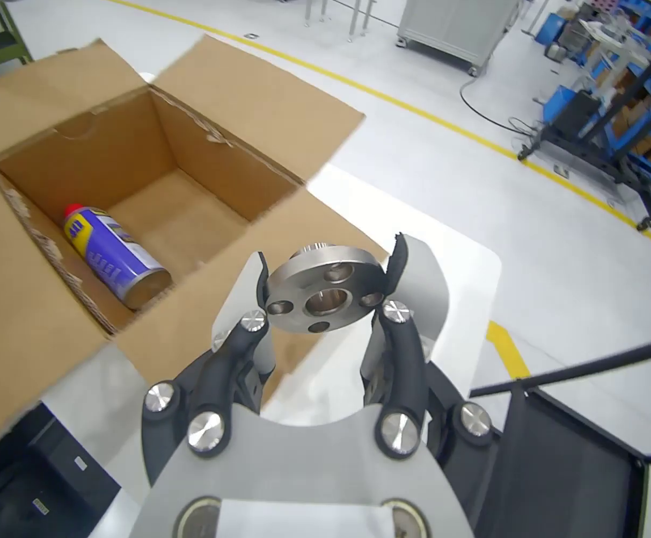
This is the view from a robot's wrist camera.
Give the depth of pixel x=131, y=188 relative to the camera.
Its depth is about 42.7 cm.
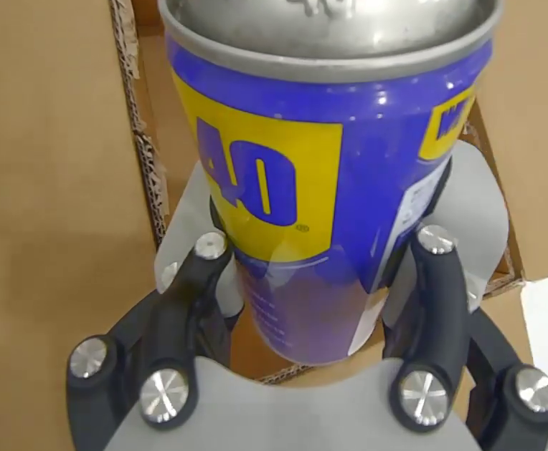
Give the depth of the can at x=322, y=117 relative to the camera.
Its depth is about 5.3 cm.
